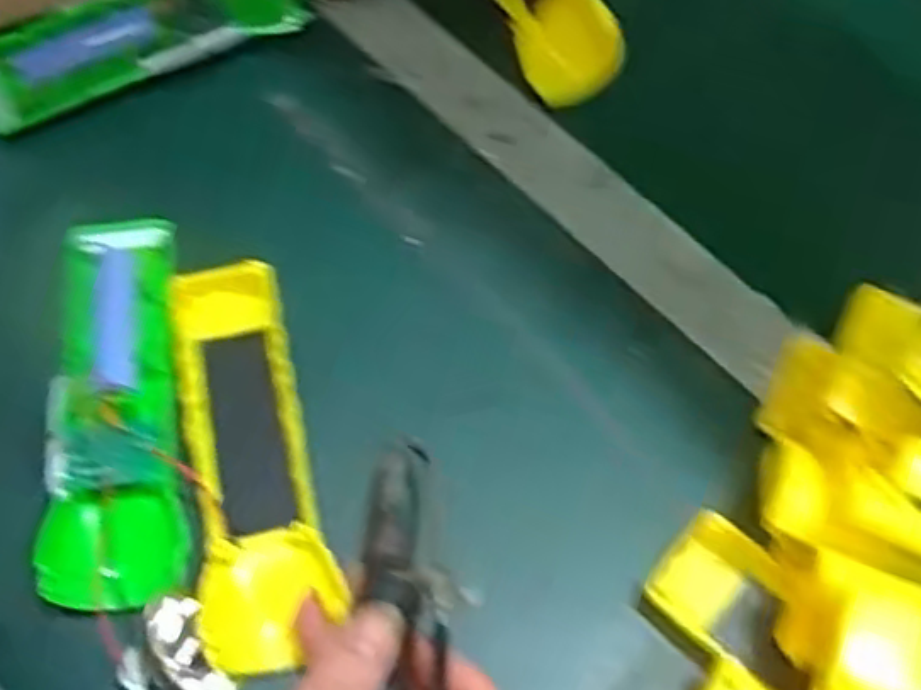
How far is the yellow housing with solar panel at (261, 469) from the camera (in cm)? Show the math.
Endpoints: (245, 259), (283, 673)
Physical size ≈ 16.6 cm
Apparent size = √((283 − 245)² + (673 − 259)²) = 416 px
Focal length ≈ 1030 px
Distance = focal length × physical size / apparent size = 1030 × 16.6 / 416 = 41.1 cm
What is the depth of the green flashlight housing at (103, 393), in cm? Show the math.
Endpoints: (113, 224), (113, 614)
Physical size ≈ 15.8 cm
Apparent size = 614 − 224 = 390 px
Distance = focal length × physical size / apparent size = 1030 × 15.8 / 390 = 41.7 cm
